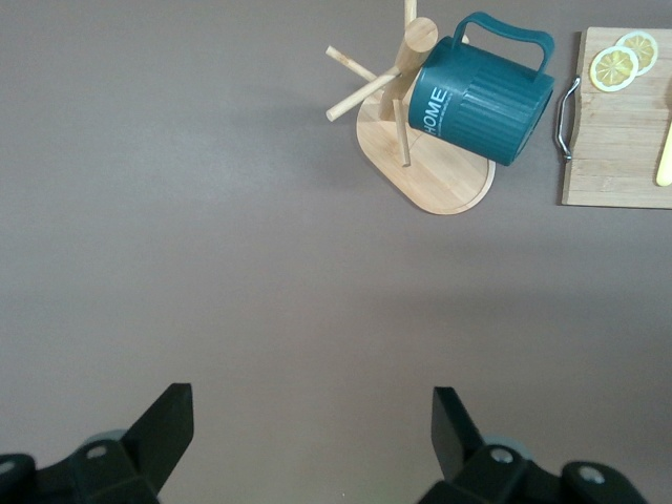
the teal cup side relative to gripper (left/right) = right
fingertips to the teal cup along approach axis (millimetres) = 175
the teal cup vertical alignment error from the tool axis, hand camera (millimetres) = 171 up
